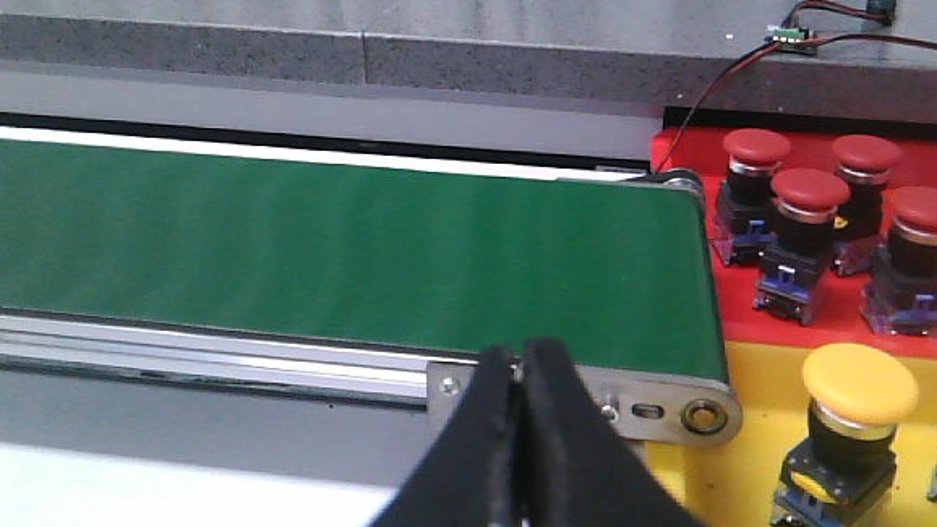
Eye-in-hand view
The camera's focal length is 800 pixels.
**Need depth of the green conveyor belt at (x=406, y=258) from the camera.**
354 mm.

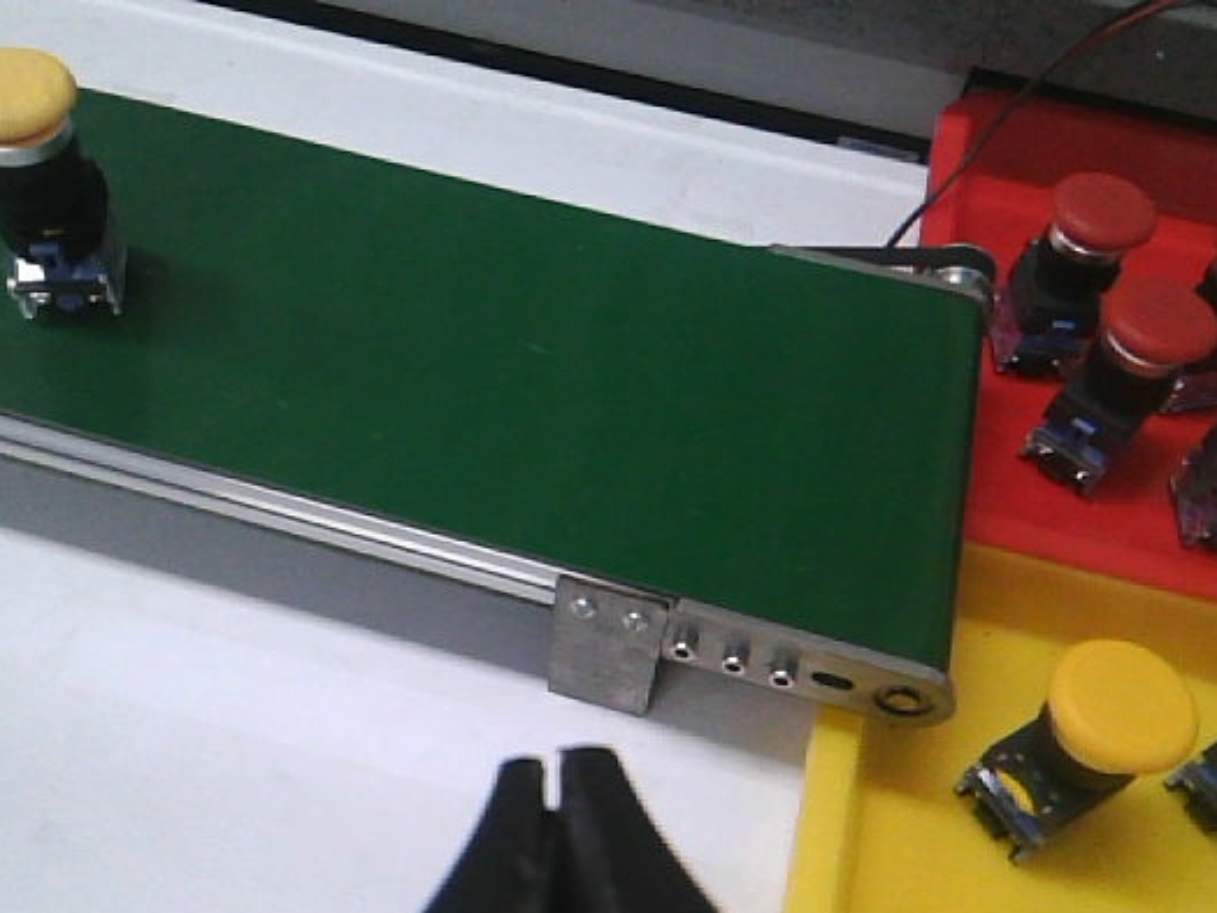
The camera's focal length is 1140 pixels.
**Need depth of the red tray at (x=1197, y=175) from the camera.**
508 mm.

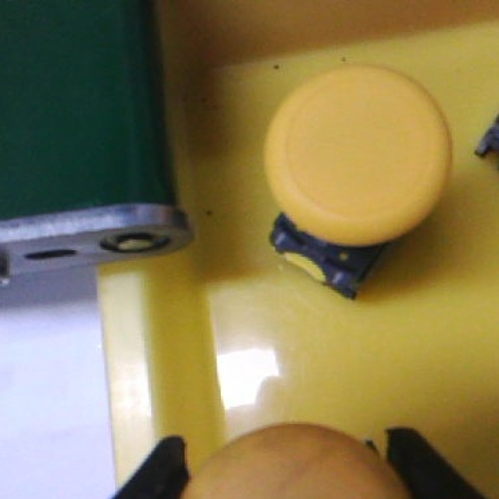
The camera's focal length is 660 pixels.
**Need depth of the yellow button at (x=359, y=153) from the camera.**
133 mm.

